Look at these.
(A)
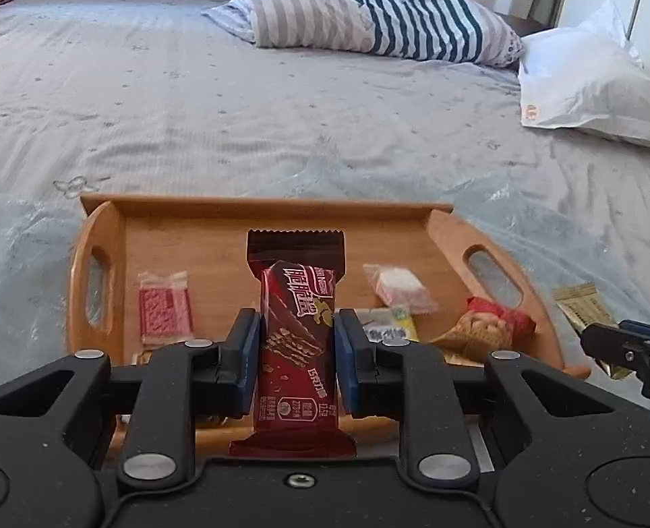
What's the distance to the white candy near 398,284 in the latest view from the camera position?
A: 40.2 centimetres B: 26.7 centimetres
A
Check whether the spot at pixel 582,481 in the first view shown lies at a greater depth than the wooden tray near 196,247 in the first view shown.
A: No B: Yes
A
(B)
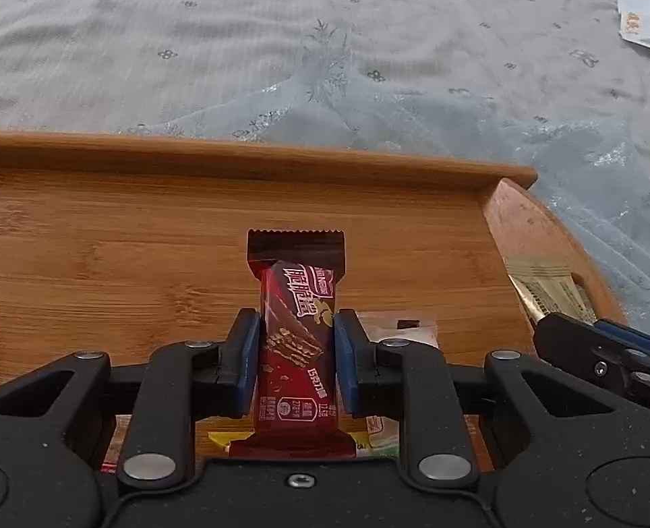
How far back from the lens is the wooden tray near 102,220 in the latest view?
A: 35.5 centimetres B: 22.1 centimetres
B
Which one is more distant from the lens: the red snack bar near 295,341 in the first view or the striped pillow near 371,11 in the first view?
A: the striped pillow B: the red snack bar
A
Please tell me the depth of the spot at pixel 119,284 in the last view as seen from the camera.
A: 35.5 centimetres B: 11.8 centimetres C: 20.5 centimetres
C
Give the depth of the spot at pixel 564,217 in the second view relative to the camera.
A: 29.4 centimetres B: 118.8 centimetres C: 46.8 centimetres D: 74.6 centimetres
A
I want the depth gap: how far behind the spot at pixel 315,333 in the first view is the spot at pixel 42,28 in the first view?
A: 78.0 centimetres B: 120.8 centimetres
A
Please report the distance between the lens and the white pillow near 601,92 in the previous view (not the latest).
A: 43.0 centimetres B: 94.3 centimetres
B
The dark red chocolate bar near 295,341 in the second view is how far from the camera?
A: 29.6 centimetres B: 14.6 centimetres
B
